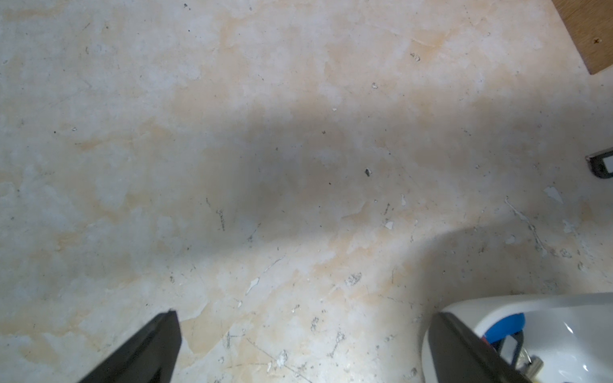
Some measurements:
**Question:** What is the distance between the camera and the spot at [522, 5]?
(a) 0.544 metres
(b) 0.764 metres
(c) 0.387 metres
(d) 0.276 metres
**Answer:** d

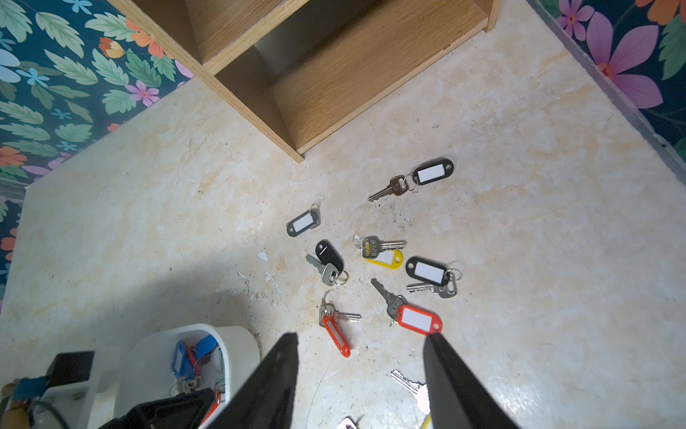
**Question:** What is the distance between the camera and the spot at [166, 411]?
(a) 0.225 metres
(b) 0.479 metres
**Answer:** a

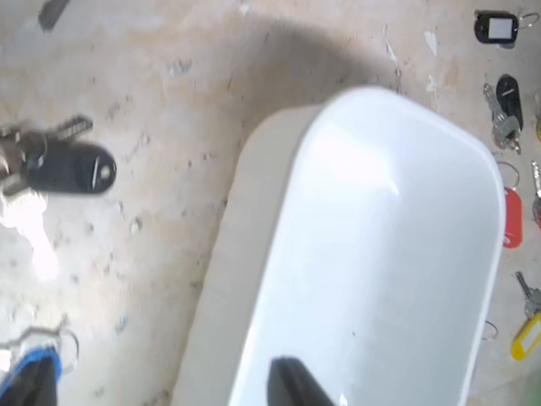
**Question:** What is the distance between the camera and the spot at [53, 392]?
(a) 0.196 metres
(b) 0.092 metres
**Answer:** b

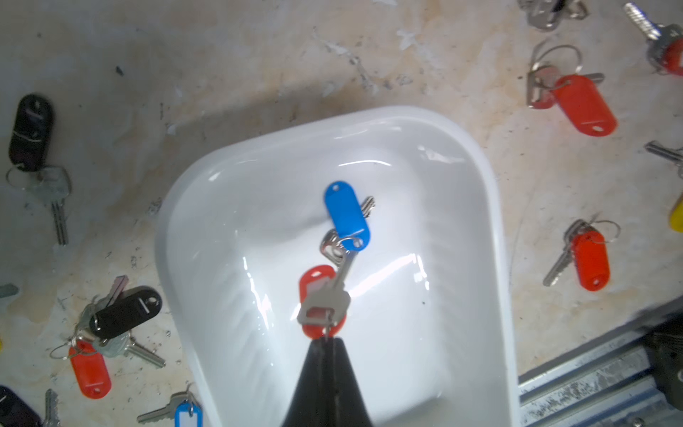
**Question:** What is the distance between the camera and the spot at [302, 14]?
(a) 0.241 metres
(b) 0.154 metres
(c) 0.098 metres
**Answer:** b

